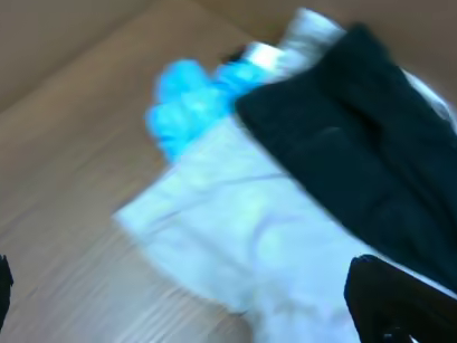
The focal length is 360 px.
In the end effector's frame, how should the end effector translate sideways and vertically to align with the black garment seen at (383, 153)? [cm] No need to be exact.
Move 24 centimetres right and 12 centimetres down.

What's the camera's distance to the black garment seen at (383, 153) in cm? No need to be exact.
43 centimetres or so.

